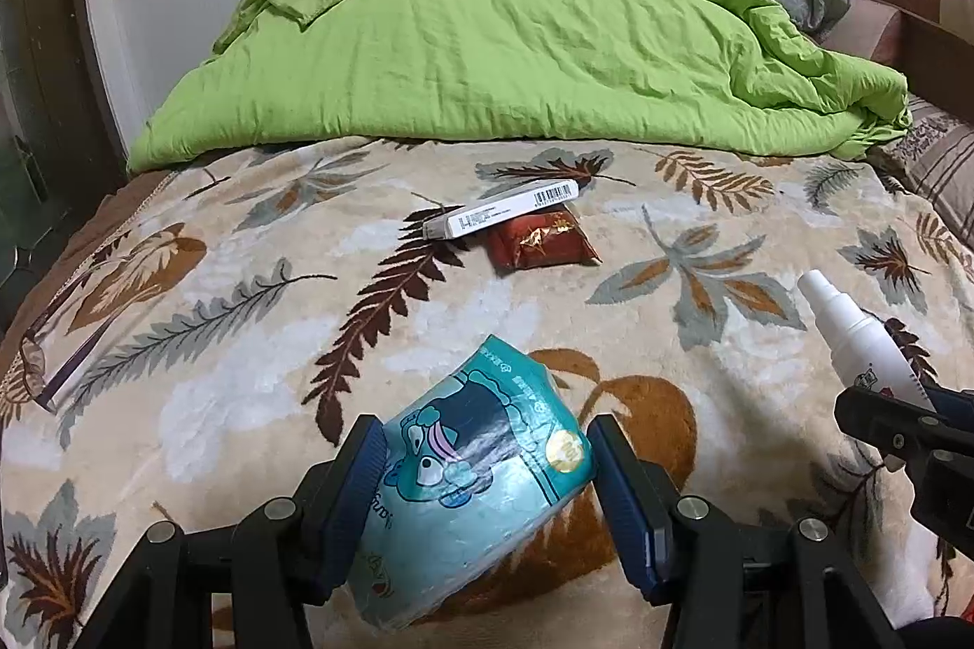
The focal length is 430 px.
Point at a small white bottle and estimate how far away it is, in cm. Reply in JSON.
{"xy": [853, 328], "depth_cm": 12.8}
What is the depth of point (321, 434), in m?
0.191
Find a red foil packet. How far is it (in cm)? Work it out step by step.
Pixel: (550, 236)
Opposite edges: (486, 242), (584, 233)
Size in pixels = sqrt((584 - 486)^2 + (242 - 233)^2) = 98 px
Physical size: about 7.0 cm
Distance = focal length * physical size / size in pixels = 430 * 7.0 / 98 = 30.7 cm
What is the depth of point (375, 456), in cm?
10.1
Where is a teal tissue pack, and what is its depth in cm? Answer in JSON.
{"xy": [487, 454], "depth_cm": 10.0}
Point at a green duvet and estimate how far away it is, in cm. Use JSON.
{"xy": [577, 15], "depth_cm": 49.7}
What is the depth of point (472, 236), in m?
0.326
